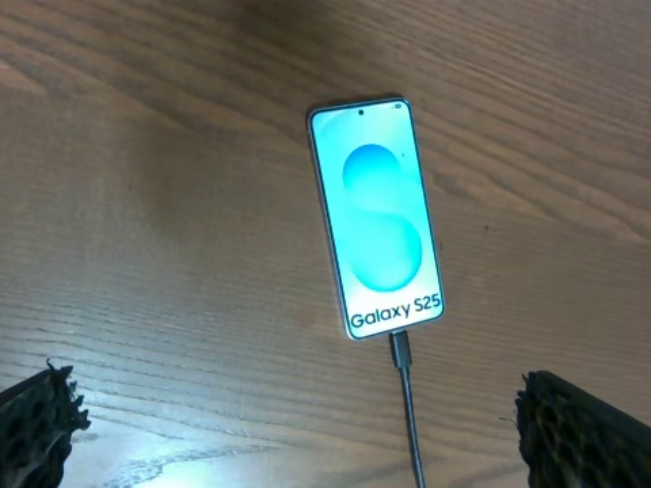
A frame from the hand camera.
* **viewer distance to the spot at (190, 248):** 25 cm
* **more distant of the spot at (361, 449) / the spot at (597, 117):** The spot at (597, 117)
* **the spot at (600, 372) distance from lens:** 36 cm
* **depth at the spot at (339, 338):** 28 cm
